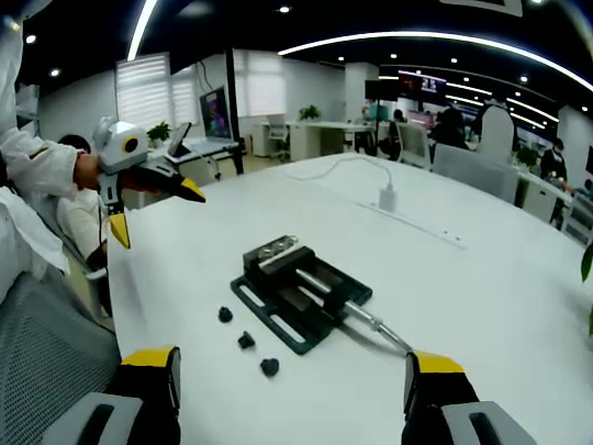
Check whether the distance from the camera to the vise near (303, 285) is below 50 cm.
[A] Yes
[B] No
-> A
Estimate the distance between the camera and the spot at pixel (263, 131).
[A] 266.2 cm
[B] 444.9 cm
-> B
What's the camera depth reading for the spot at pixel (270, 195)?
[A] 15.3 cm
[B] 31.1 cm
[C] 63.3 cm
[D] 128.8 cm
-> C
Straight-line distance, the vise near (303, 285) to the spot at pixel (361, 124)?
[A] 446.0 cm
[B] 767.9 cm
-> A
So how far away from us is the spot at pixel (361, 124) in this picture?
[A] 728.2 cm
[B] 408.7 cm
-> B
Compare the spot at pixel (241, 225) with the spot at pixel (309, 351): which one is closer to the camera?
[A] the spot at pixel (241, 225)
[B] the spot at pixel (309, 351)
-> B
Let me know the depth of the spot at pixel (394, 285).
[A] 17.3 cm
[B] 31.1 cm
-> B
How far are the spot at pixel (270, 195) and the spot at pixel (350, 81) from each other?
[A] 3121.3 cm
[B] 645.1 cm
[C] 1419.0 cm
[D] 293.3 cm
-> B
